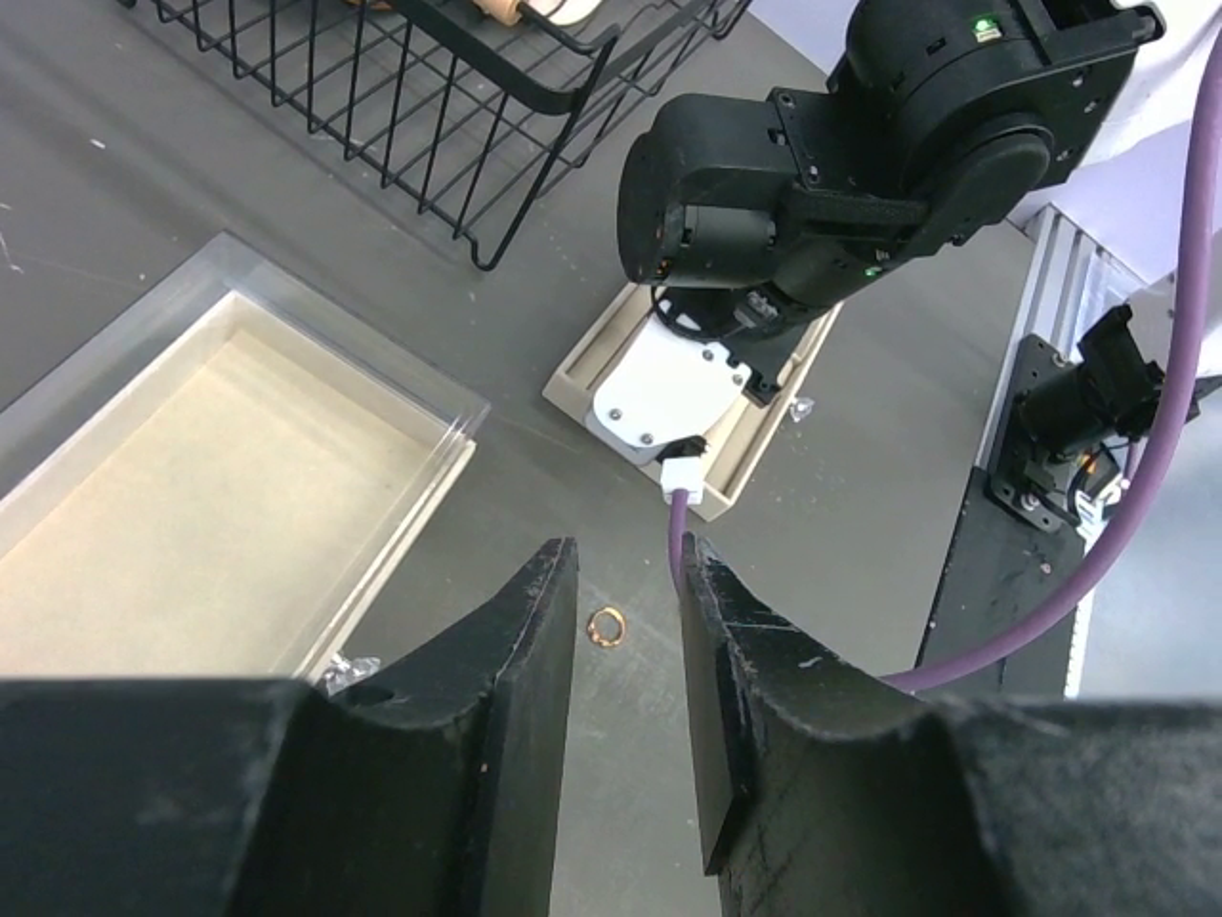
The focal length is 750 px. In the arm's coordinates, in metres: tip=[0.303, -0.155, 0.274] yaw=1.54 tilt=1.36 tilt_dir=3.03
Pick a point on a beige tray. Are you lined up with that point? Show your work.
Beige tray: at (218, 526)
Spot straight below the gripper: (448, 724)
Offset right in the picture ≈ -0.113 m
Offset up in the picture ≈ 0.069 m
Picture right, in the arm's axes = (cos(yaw), sin(yaw)) = (cos(1.54), sin(1.54)) = (0.031, 1.000)
Picture up, in the arm's axes = (-sin(yaw), cos(yaw)) = (-1.000, 0.031)
Move = offset right × picture right + offset up × picture up = -0.113 × (0.031, 1.000) + 0.069 × (-1.000, 0.031) = (-0.073, -0.111) m
Goal = tip + move = (0.303, -0.155) + (-0.073, -0.111) = (0.230, -0.266) m
Distance to move = √((-0.073)² + (-0.111)²) = 0.133 m
Lined up (within 0.02 m)? 0.133 ≥ 0.02, so no
